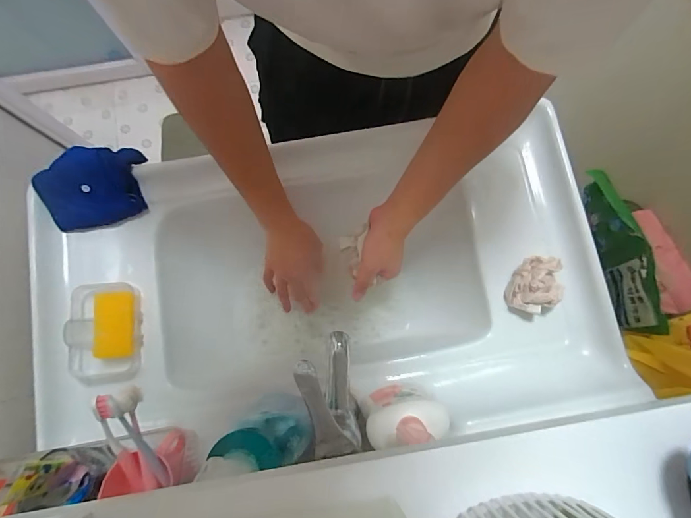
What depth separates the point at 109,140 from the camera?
1.410m

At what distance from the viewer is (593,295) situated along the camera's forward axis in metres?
0.547

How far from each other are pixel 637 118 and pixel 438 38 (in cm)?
60.3

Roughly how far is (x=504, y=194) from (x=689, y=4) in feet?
1.591

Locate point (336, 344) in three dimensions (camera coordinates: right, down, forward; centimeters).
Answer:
(-1.0, 9.9, 44.4)

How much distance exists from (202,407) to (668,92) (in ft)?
3.289

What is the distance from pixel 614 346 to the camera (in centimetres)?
52.5

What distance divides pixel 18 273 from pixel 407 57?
631 mm

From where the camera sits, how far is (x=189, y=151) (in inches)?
45.22

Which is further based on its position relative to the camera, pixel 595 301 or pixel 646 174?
pixel 646 174

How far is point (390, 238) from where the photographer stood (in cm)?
52.3

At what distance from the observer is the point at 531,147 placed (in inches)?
22.83

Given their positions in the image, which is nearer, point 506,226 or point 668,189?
point 506,226

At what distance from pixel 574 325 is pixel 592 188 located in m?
0.238

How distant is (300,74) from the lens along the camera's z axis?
0.604 metres

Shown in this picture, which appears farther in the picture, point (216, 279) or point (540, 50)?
point (216, 279)

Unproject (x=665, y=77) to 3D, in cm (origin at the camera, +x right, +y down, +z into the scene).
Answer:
(60.9, -34.6, 73.0)

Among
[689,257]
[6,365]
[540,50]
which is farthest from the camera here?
[689,257]

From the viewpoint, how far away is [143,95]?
1448 millimetres

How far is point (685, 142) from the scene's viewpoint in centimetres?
71.5

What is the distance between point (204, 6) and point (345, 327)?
1.643 ft

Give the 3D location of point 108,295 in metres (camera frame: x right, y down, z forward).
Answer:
(-0.338, 0.052, 0.548)

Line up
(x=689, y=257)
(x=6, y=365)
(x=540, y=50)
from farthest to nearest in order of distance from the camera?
(x=689, y=257), (x=6, y=365), (x=540, y=50)
